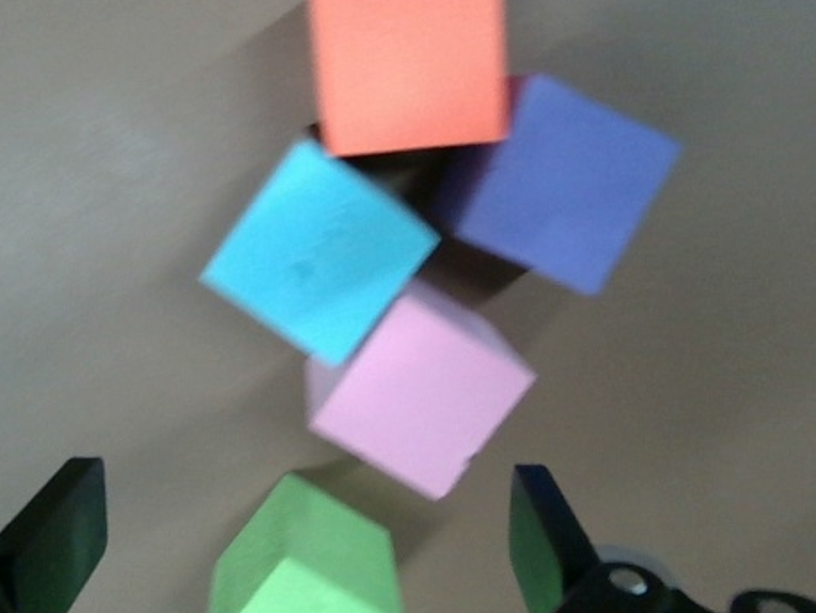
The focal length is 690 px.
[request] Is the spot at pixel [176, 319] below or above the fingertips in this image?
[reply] In the image, the spot at pixel [176, 319] is above the fingertips.
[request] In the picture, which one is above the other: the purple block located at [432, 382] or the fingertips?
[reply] In the picture, the purple block located at [432, 382] is above the fingertips.
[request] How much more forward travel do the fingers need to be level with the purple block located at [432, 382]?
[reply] About 9 cm, forward only.
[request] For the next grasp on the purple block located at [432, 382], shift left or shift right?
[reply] That's right.
